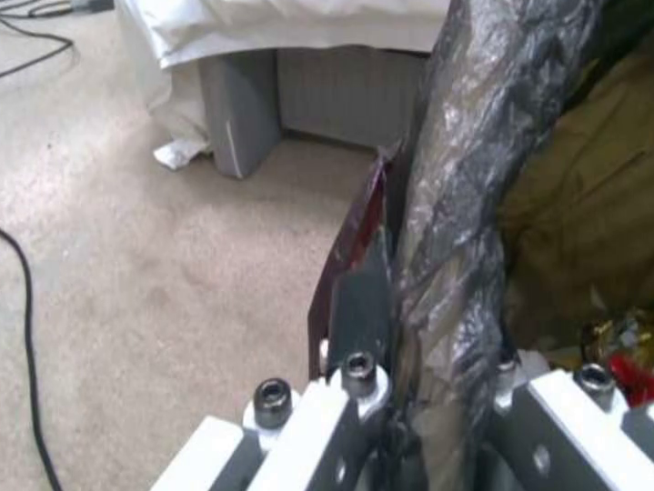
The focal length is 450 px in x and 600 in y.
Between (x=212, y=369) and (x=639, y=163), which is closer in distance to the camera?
(x=639, y=163)

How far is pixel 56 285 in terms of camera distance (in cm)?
62.1

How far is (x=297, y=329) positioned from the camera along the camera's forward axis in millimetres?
556

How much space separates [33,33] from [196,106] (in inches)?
30.93

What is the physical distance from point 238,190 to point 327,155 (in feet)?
0.54

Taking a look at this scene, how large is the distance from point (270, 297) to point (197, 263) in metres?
0.12

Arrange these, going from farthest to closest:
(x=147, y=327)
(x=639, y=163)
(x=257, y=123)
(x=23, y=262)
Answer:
(x=257, y=123) > (x=23, y=262) > (x=147, y=327) > (x=639, y=163)

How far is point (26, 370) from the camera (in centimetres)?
53.4

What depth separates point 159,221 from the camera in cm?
70.1

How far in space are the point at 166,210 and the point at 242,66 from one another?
0.21 m

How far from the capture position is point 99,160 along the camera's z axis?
0.82m

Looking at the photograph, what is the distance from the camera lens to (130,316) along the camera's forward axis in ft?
1.90

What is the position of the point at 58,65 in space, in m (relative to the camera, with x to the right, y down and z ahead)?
(-0.626, -0.318, 1.085)

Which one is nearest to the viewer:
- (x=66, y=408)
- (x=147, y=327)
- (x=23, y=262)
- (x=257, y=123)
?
(x=66, y=408)

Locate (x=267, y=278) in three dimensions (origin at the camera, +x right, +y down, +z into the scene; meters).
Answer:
(-0.079, 0.034, 0.614)

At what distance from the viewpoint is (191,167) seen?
789 mm

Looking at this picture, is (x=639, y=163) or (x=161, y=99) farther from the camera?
(x=161, y=99)

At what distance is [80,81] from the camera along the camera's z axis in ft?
3.36

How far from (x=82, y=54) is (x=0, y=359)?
76.1 cm

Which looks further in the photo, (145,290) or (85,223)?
(85,223)

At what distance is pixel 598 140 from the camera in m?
0.20

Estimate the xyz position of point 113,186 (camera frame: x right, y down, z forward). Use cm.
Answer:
(-35.1, -7.3, 76.2)

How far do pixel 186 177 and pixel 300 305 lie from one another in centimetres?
31.6
